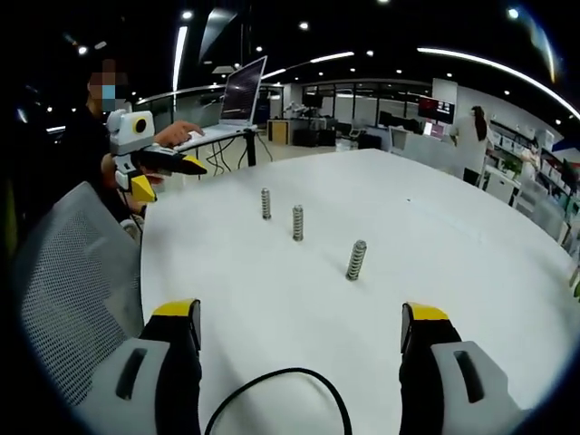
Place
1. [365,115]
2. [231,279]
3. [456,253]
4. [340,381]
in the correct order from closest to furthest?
1. [340,381]
2. [231,279]
3. [456,253]
4. [365,115]

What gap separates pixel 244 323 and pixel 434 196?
60.1 cm

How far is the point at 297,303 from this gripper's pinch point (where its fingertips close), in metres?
0.085

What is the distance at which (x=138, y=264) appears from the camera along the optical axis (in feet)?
0.805

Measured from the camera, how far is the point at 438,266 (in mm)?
241

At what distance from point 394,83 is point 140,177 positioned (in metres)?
6.361

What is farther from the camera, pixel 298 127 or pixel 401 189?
pixel 298 127

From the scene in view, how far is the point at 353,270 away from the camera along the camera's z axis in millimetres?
224

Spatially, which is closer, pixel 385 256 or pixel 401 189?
pixel 385 256

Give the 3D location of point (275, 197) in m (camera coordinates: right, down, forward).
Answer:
(-0.053, -0.057, 0.442)

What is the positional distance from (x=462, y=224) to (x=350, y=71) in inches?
249.63

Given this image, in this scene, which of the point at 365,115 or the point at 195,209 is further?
the point at 365,115

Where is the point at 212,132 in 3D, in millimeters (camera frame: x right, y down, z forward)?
(-280, -292, 538)

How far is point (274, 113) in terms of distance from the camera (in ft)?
18.176

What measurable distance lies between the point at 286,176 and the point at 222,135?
9.13 inches

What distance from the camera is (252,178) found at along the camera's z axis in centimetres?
55.9

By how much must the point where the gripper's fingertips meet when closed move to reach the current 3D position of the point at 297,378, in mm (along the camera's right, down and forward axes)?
(-4, 78, 4)

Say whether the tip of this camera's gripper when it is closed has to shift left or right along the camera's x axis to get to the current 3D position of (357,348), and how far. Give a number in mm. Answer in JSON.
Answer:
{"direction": "right", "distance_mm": 55}

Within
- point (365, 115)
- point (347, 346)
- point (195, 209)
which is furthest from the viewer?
point (365, 115)

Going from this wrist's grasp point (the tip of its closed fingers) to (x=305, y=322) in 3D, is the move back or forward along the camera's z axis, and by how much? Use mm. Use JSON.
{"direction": "forward", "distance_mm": 58}

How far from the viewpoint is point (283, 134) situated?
15.812ft

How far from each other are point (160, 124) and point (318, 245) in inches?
240.97

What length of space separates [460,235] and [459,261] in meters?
0.108

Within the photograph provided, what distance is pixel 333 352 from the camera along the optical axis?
152mm

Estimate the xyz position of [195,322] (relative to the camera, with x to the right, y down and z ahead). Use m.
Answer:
(-0.054, 0.053, 0.081)

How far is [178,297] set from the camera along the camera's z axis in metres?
0.197

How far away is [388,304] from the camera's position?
197mm
